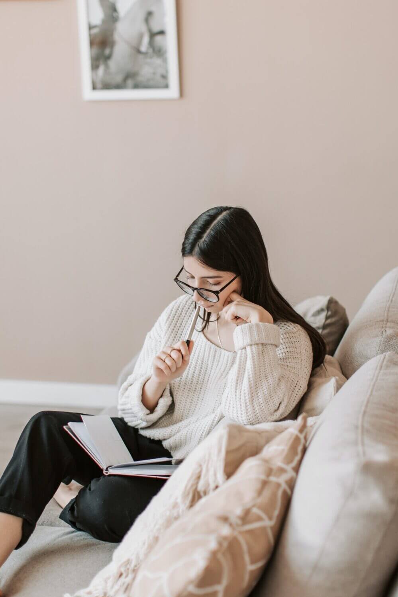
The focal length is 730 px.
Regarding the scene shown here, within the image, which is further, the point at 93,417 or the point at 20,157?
the point at 20,157

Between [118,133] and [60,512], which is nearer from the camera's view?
[60,512]

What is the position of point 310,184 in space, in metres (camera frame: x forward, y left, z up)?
(2.64, -0.41, 0.42)

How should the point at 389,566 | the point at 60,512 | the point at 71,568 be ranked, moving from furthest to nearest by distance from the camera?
the point at 60,512 → the point at 71,568 → the point at 389,566

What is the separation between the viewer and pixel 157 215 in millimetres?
2778

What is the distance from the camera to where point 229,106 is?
104 inches

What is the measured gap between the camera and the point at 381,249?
104 inches

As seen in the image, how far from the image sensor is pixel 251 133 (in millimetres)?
2642

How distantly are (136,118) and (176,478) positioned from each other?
1909mm

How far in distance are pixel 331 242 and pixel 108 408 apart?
1120mm

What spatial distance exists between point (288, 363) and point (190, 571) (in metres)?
0.86

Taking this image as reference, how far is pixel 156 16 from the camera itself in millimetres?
2591

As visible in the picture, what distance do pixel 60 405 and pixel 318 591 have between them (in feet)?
7.54

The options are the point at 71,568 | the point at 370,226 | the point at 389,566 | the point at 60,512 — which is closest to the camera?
the point at 389,566

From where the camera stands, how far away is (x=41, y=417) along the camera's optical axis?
1.58m

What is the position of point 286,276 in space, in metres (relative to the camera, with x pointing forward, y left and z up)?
(2.74, -0.33, 0.08)

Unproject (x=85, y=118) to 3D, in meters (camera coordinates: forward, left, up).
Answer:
(2.74, 0.43, 0.68)

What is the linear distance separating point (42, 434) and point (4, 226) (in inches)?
60.6

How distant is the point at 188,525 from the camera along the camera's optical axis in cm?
89

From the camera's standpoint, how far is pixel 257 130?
8.65 feet

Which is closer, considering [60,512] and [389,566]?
[389,566]

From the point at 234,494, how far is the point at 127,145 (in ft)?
6.66

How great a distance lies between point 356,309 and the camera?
2.71 metres
